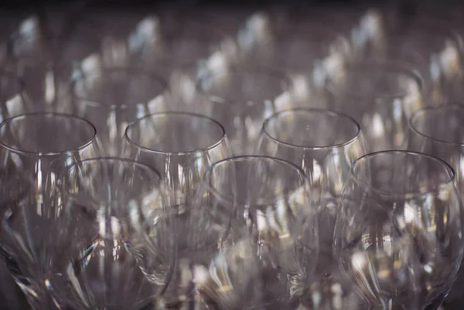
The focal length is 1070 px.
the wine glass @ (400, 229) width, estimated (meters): 0.08
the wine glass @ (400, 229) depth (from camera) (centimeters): 64
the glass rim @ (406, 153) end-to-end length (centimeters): 7
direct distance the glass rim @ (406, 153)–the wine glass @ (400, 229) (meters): 0.08
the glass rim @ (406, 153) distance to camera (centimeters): 71
